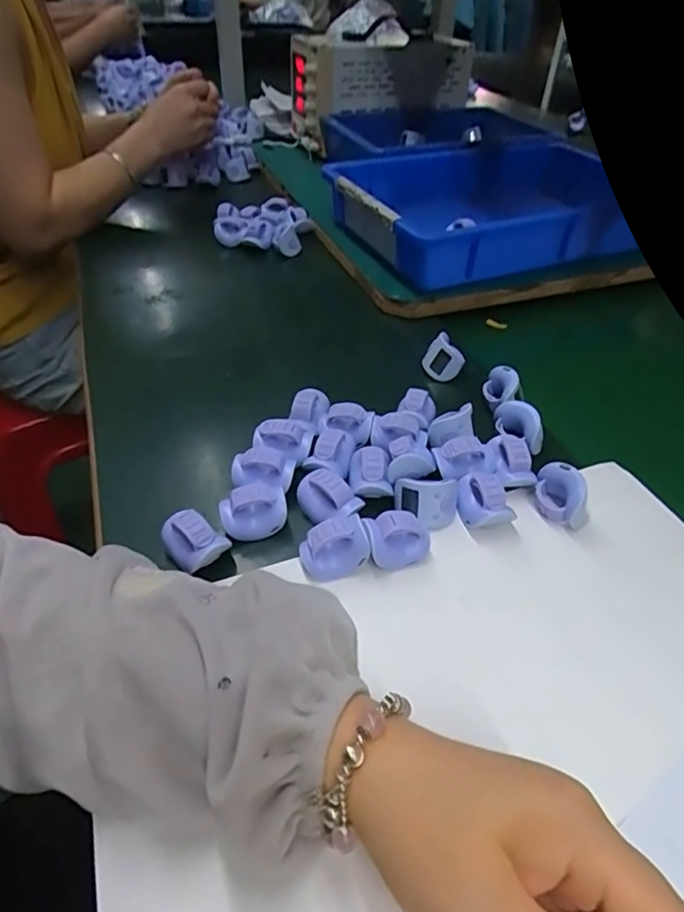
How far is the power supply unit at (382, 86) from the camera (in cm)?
86.1
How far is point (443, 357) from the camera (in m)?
0.458
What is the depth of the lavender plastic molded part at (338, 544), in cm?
32.4
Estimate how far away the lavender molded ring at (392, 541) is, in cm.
32.9
